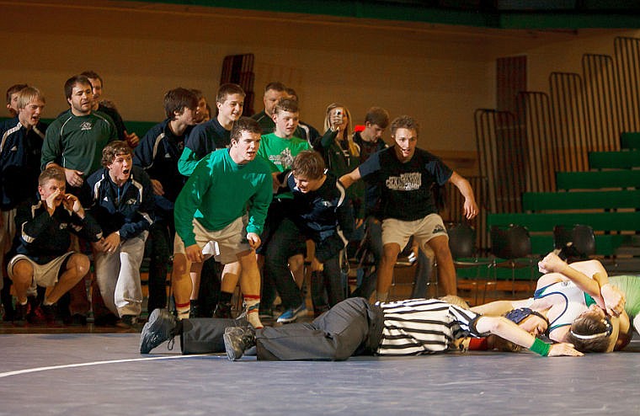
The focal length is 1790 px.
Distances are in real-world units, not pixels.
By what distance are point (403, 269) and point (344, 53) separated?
471cm

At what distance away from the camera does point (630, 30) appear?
84.5ft

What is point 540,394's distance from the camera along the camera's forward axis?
25.6 feet

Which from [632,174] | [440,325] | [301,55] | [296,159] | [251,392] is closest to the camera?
[251,392]

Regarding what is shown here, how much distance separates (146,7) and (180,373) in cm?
1473

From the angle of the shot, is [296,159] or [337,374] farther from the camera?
[296,159]

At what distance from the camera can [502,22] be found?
24696 mm

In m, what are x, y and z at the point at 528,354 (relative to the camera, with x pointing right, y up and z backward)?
(1.24, -0.87, -10.64)

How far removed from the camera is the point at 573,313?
1070 cm

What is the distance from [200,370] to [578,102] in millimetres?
18520

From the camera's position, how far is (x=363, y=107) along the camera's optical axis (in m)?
27.3

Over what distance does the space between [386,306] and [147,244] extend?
4.16 m

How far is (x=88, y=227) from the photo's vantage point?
13.5 meters

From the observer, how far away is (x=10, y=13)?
23.7m

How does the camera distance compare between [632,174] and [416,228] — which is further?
[632,174]

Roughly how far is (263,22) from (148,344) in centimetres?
1613

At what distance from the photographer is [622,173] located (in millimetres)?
22825

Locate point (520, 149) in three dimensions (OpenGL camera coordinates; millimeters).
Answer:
(2939, 860, -26247)

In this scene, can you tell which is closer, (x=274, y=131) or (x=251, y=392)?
(x=251, y=392)

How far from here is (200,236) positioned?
1304 cm

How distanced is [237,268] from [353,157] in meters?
3.64

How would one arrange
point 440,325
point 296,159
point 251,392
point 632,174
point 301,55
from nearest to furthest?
1. point 251,392
2. point 440,325
3. point 296,159
4. point 632,174
5. point 301,55

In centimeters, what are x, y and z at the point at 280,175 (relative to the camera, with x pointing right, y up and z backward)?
(-32, 26, -1420)
